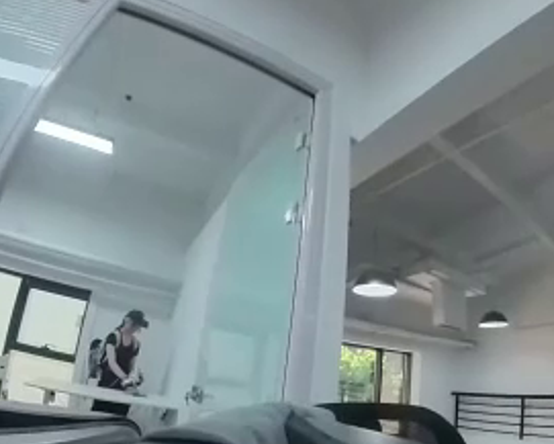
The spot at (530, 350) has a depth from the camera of 4.18 meters.
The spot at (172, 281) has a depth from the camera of 3.48 meters.
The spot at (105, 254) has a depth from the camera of 3.22 meters.
